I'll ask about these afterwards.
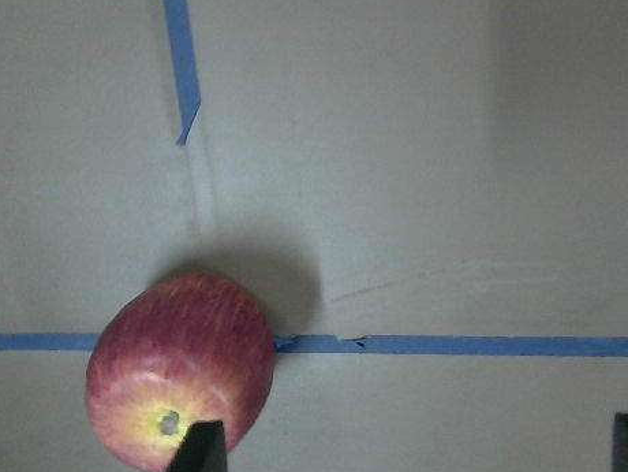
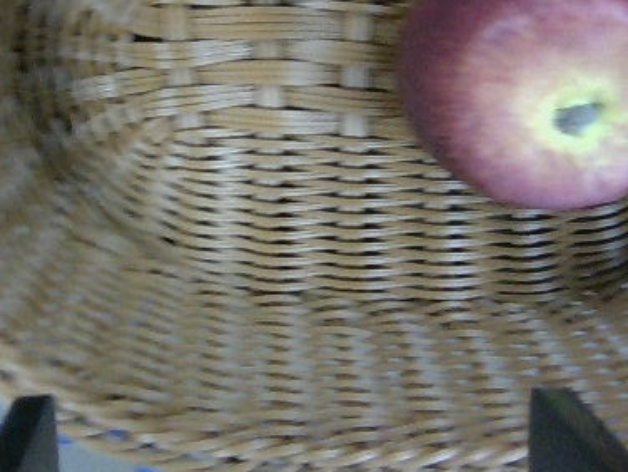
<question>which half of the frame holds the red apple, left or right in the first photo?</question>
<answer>left</answer>
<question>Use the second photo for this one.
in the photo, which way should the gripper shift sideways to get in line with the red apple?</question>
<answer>right</answer>
